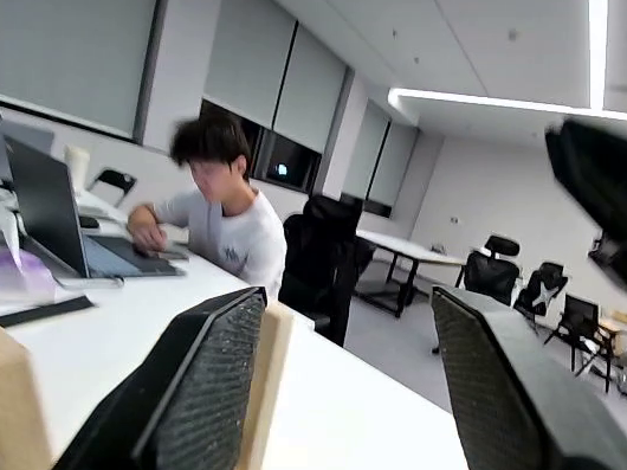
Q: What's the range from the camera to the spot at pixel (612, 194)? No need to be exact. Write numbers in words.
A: Eight inches.
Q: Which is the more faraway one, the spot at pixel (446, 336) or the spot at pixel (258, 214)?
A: The spot at pixel (258, 214).
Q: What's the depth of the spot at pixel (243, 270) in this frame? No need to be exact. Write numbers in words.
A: Forty-three inches.
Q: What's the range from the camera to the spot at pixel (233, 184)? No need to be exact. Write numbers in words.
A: Forty-two inches.
